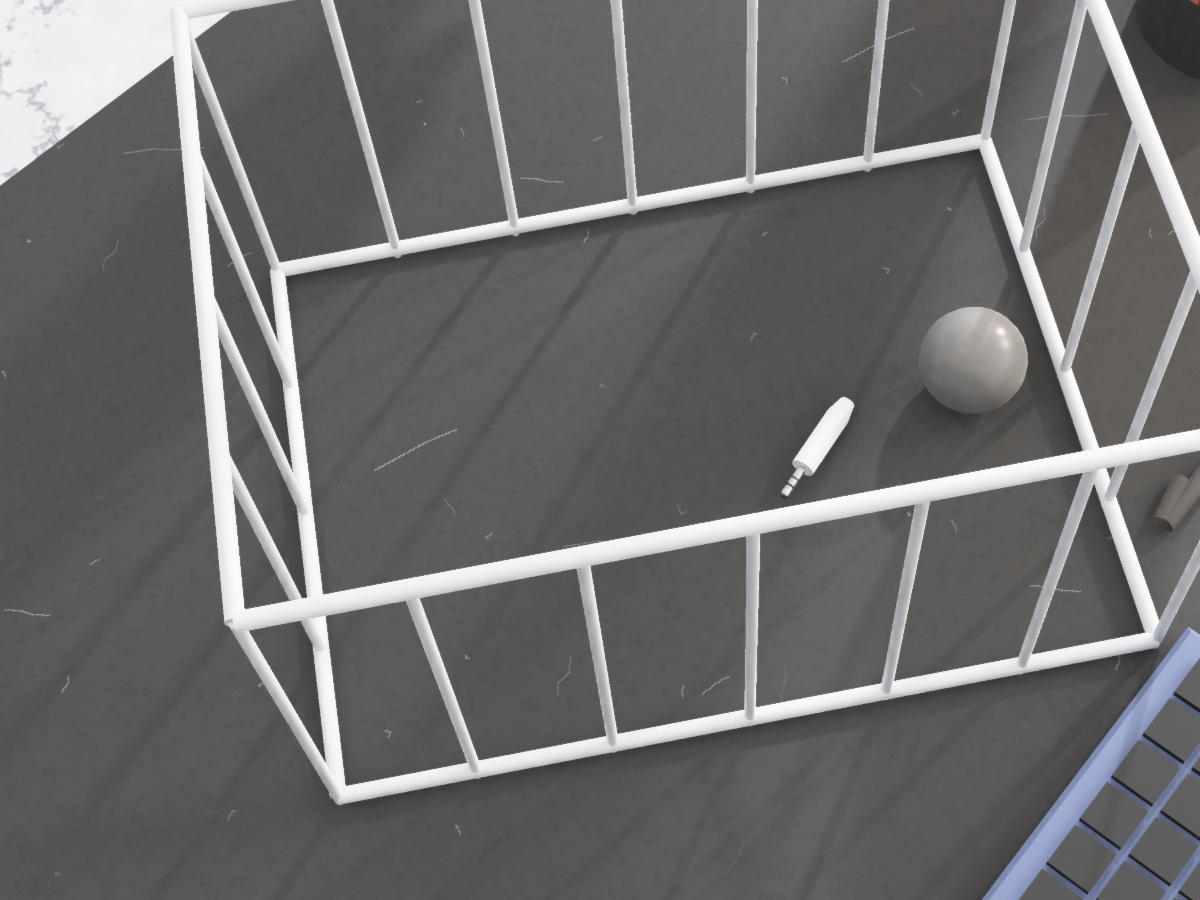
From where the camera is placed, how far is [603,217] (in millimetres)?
771

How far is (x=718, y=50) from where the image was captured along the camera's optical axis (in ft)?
2.662

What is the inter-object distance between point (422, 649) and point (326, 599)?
17.0cm

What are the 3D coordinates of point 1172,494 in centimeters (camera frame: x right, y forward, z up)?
(20.9, 69.3, -1.6)

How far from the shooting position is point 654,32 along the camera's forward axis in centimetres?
81.8

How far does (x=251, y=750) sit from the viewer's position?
2.217 feet

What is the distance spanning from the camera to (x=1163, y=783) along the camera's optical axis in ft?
2.074

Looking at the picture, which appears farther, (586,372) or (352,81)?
(586,372)

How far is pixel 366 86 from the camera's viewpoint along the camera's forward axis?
0.814 metres

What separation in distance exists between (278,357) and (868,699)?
253 millimetres

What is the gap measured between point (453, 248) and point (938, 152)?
20.1 centimetres

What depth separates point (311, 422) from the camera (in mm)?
738

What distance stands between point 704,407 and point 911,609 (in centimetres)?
11.2

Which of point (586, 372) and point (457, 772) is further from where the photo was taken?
point (586, 372)

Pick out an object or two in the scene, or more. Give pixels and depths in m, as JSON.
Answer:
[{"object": "plug", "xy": [819, 443], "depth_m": 0.710}]

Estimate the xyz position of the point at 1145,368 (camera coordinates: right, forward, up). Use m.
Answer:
(0.208, 0.726, 0.031)

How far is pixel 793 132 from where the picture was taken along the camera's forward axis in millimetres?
789

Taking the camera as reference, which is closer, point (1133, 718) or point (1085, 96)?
point (1133, 718)
